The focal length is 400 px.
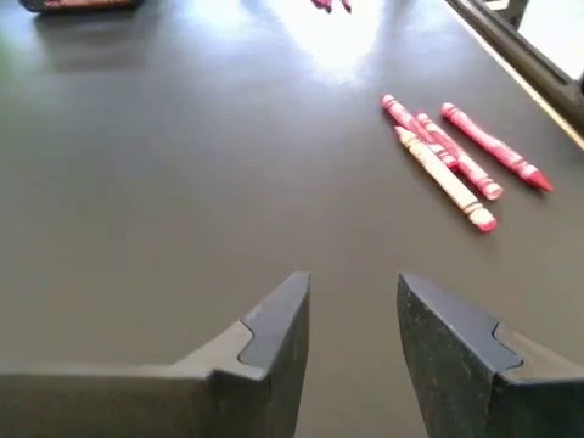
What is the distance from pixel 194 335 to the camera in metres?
0.18

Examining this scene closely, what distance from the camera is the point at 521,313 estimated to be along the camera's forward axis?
0.573 feet

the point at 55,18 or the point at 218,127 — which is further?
the point at 55,18

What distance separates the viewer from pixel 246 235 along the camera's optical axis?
22.0 centimetres

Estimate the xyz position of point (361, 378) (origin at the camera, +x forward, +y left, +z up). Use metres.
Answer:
(0.163, -0.030, -0.067)

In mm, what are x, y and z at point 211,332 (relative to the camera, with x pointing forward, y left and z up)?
(184, 38, -53)

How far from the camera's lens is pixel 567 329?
168mm

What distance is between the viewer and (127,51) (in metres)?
0.38

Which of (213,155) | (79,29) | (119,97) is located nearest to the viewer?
(213,155)

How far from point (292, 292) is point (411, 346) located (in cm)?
3.0

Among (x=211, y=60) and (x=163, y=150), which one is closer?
(x=163, y=150)

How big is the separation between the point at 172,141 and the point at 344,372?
0.20 meters

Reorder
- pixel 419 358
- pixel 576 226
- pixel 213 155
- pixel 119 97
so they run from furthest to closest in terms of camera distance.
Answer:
pixel 119 97 > pixel 213 155 > pixel 576 226 > pixel 419 358

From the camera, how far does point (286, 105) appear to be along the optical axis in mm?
298

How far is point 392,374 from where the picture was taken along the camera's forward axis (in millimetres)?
163

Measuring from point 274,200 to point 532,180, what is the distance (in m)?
0.15

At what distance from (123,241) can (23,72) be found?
25.7cm

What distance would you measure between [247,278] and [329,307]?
45mm

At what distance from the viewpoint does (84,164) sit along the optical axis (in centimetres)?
27.4

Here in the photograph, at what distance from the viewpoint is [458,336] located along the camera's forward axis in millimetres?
65

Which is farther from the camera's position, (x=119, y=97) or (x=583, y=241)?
(x=119, y=97)

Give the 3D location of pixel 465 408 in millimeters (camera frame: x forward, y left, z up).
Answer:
(62, -28, -31)

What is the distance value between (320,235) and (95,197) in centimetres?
14.6
